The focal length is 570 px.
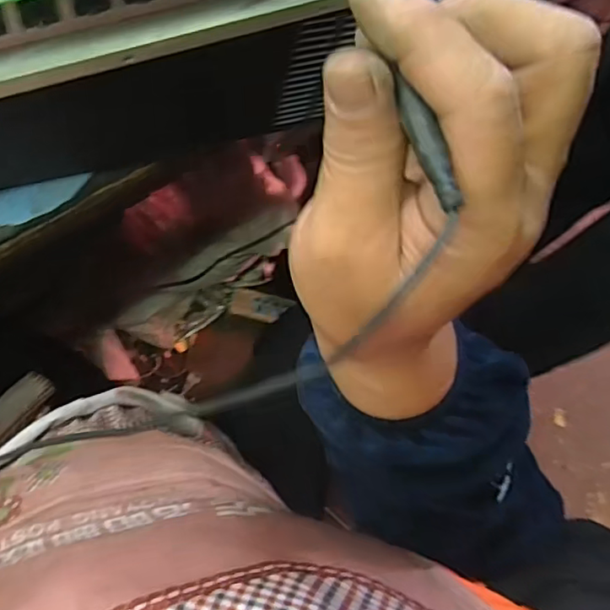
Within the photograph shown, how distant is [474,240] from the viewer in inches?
6.95

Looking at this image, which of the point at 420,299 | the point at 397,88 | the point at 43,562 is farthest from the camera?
the point at 43,562

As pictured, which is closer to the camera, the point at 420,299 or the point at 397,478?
the point at 420,299

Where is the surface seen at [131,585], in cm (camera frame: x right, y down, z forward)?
(-7.2, 11.4, 22.8)

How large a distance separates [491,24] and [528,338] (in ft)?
2.963

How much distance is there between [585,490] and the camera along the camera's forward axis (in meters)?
1.334

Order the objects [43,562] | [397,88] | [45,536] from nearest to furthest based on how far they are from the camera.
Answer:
[397,88] → [43,562] → [45,536]

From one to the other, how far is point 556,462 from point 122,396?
1078 mm

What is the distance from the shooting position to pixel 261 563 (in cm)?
25.1

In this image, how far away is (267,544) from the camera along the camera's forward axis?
27.0 centimetres

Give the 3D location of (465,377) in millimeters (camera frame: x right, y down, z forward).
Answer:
(72, 33, 291)

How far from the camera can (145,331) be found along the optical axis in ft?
3.882

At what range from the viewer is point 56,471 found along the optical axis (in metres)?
0.349

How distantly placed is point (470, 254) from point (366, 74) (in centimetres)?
6.1

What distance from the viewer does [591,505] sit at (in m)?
1.328

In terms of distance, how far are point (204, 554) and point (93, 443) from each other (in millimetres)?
164

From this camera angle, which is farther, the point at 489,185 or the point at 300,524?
the point at 300,524

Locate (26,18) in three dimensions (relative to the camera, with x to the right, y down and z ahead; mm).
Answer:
(-127, -131, 233)

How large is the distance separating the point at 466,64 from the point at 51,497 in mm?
316

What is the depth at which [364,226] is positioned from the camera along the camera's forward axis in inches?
7.30

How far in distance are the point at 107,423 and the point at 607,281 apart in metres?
0.678

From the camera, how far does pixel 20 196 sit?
0.394 metres
